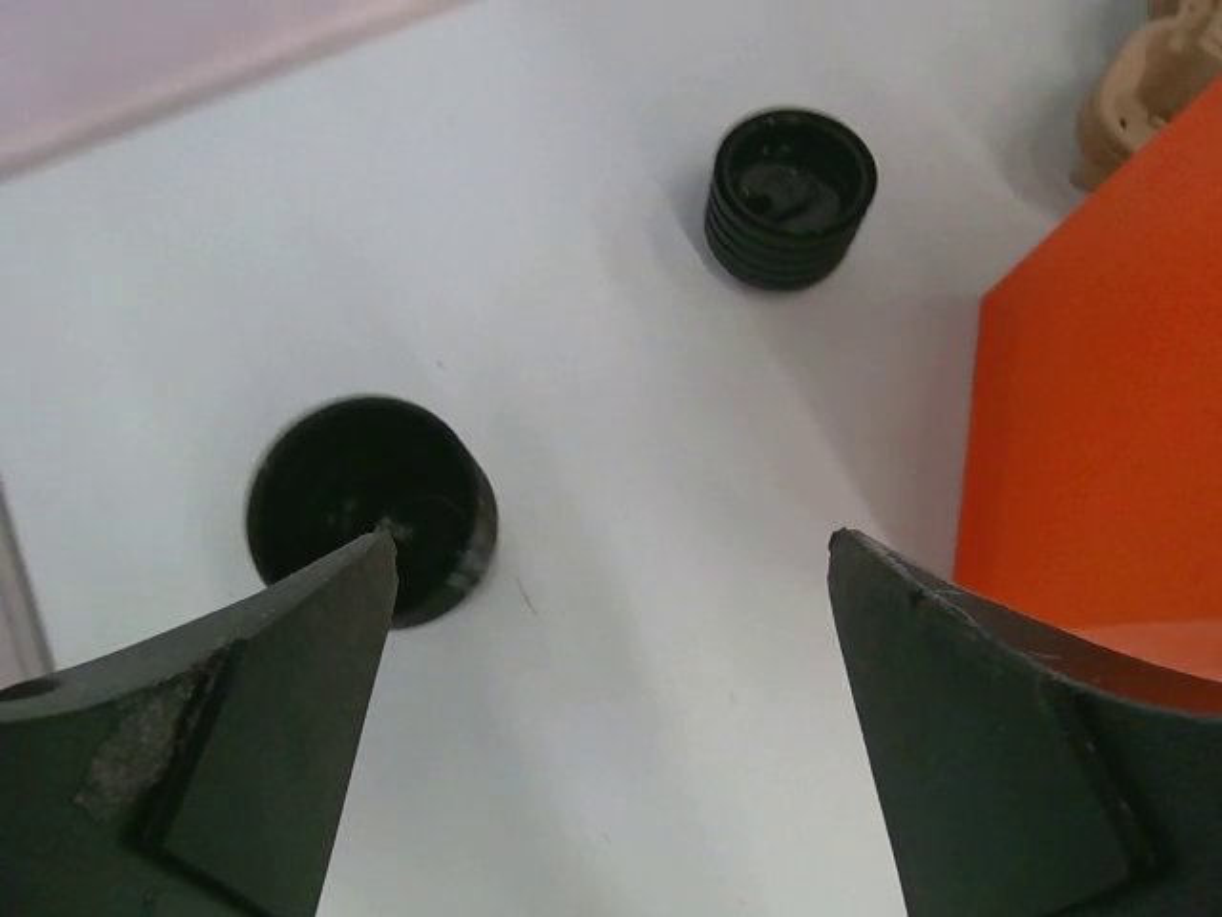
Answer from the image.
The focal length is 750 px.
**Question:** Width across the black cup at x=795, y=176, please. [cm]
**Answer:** Just about 8.5 cm.

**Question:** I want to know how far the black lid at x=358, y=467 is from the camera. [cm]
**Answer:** The black lid at x=358, y=467 sits about 35.1 cm away.

